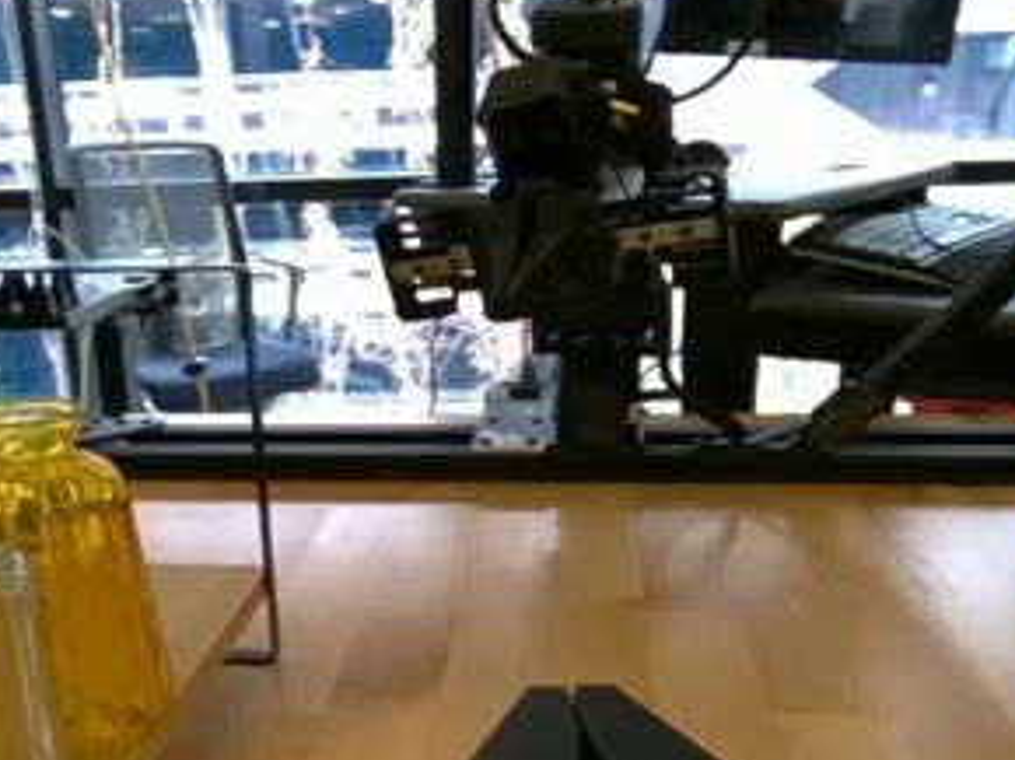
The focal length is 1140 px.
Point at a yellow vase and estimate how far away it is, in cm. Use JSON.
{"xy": [40, 492], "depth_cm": 33.1}
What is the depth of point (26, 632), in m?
0.288
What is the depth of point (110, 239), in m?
2.804
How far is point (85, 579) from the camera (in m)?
0.342
